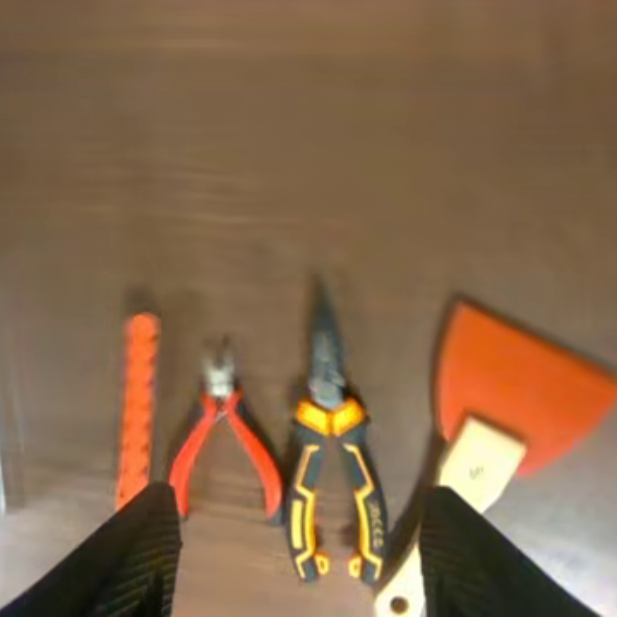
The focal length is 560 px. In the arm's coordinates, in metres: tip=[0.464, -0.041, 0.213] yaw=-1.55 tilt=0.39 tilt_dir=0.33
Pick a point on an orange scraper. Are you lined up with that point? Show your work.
Orange scraper: at (525, 396)
Where the gripper would land: (345, 345)
Offset right in the image ≈ 0.098 m
Offset up in the image ≈ -0.025 m
Image right, in the arm's axes = (cos(yaw), sin(yaw)) = (cos(-1.55), sin(-1.55)) = (0.021, -1.000)
Image up, in the arm's axes = (-sin(yaw), cos(yaw)) = (1.000, 0.021)
Move = offset right × image right + offset up × image up = 0.098 × (0.021, -1.000) + (-0.025) × (1.000, 0.021) = (-0.023, -0.099) m
Target = tip + move = (0.464, -0.041) + (-0.023, -0.099) = (0.441, -0.140) m
Distance to move = √((-0.023)² + (-0.099)²) = 0.102 m
Lined up (within 0.02 m)? 0.102 ≥ 0.02, so no
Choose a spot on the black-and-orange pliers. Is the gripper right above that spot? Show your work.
Black-and-orange pliers: at (220, 405)
Where the gripper would land: (345, 345)
Offset right in the image ≈ -0.072 m
Offset up in the image ≈ -0.035 m
Image right, in the arm's axes = (cos(yaw), sin(yaw)) = (cos(-1.55), sin(-1.55)) = (0.021, -1.000)
Image up, in the arm's axes = (-sin(yaw), cos(yaw)) = (1.000, 0.021)
Move = offset right × image right + offset up × image up = -0.072 × (0.021, -1.000) + (-0.035) × (1.000, 0.021) = (-0.037, 0.071) m
Target = tip + move = (0.464, -0.041) + (-0.037, 0.071) = (0.427, 0.030) m
Distance to move = √((-0.037)² + 0.071²) = 0.080 m
Lined up (within 0.02 m)? 0.080 ≥ 0.02, so no
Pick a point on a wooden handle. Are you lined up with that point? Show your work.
Wooden handle: at (479, 465)
Where the gripper would land: (345, 345)
Offset right in the image ≈ 0.074 m
Offset up in the image ≈ -0.065 m
Image right, in the arm's axes = (cos(yaw), sin(yaw)) = (cos(-1.55), sin(-1.55)) = (0.021, -1.000)
Image up, in the arm's axes = (-sin(yaw), cos(yaw)) = (1.000, 0.021)
Move = offset right × image right + offset up × image up = 0.074 × (0.021, -1.000) + (-0.065) × (1.000, 0.021) = (-0.063, -0.075) m
Target = tip + move = (0.464, -0.041) + (-0.063, -0.075) = (0.401, -0.116) m
Distance to move = √((-0.063)² + (-0.075)²) = 0.098 m
Lined up (within 0.02 m)? 0.098 ≥ 0.02, so no
